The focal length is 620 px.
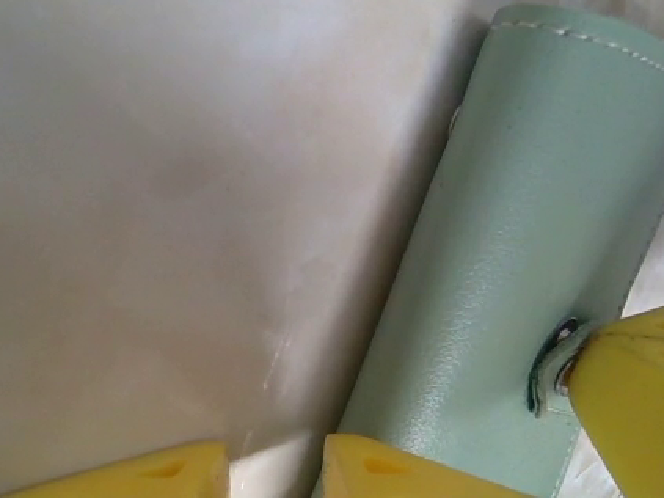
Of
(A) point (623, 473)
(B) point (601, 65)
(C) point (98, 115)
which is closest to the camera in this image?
(C) point (98, 115)

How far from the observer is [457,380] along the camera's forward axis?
3.83 inches

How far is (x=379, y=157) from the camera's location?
0.290 ft

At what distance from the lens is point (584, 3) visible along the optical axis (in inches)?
4.29

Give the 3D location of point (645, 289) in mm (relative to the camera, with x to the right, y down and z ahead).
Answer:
(91, 12, 190)

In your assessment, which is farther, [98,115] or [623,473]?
[623,473]

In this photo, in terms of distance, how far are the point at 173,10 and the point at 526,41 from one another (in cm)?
4.9

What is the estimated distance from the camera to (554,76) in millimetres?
84

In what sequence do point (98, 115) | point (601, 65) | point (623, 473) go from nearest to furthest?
point (98, 115), point (601, 65), point (623, 473)

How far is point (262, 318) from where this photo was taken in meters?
0.09

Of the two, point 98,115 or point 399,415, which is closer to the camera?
point 98,115

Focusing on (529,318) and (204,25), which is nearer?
(204,25)

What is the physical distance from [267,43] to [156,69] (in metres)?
0.01

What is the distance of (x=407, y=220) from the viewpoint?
9.8 cm

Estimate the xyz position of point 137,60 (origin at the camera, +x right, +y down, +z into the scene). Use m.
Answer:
(-0.019, -0.019, 0.059)

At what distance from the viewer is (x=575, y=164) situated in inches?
3.58

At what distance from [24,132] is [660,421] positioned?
0.10 meters

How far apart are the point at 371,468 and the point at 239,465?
0.078 feet

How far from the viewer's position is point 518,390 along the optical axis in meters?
0.11

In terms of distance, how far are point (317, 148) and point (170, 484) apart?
4.5 centimetres

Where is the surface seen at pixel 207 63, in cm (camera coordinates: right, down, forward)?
(-1.3, -2.0, 6.4)

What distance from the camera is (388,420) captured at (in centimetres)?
9.7
